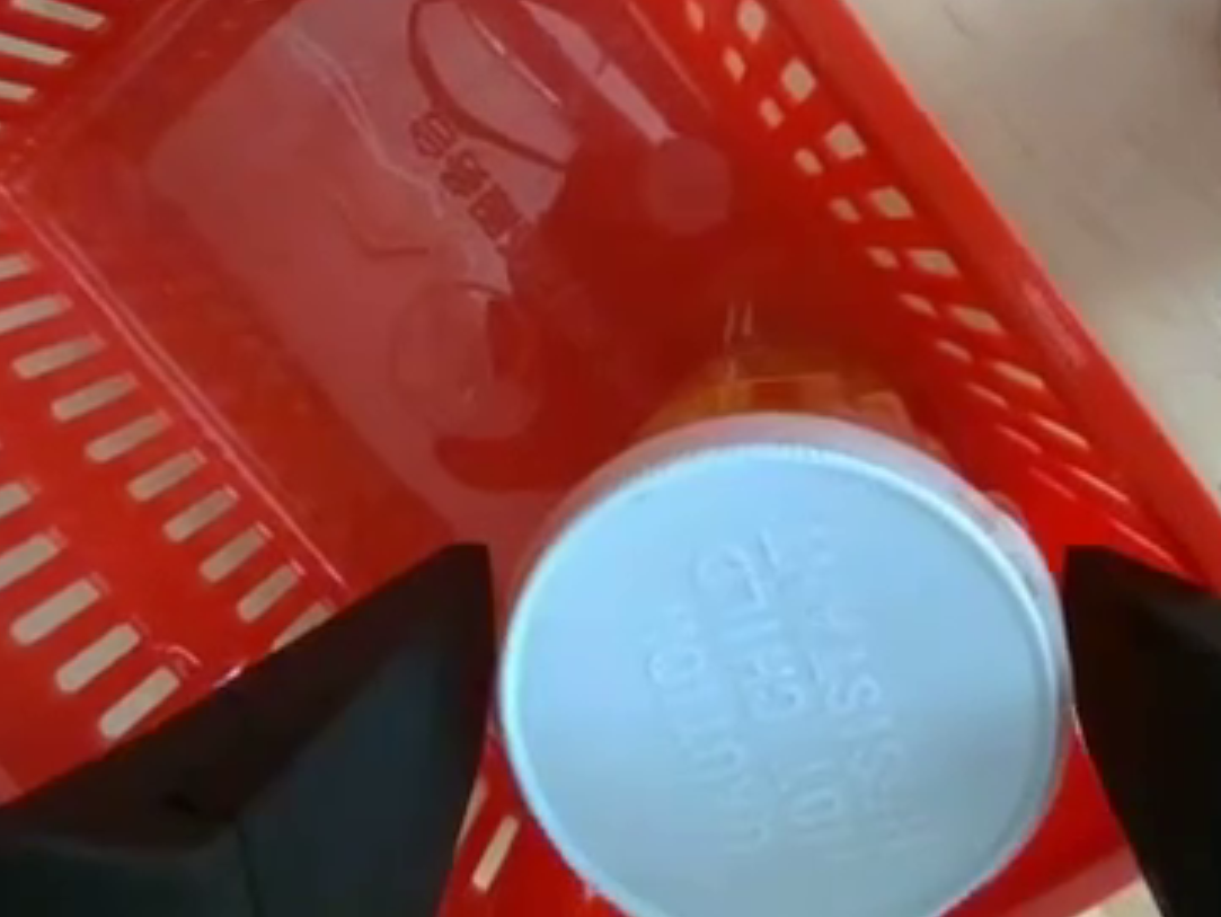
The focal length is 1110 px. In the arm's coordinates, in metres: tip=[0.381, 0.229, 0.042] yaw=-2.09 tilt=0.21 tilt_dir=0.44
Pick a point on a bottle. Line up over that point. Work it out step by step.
Bottle: at (779, 675)
Spot straight below the gripper: (795, 584)
Error right in the picture ≈ 0.000 m
Error up in the picture ≈ 0.000 m
Picture right, in the arm's axes = (cos(yaw), sin(yaw)) = (cos(-2.09), sin(-2.09)) = (-0.496, -0.868)
Picture up, in the arm's axes = (-sin(yaw), cos(yaw)) = (0.868, -0.496)
Move = error right × picture right + error up × picture up = 0.000 × (-0.496, -0.868) + 0.000 × (0.868, -0.496) = (0.000, 0.000) m
New position = tip + move = (0.381, 0.229) + (0.000, 0.000) = (0.381, 0.229) m
Length of the move = √(0.000² + 0.000²) = 0.000 m
Lined up already (within 0.02 m)? 0.000 < 0.02, so yes
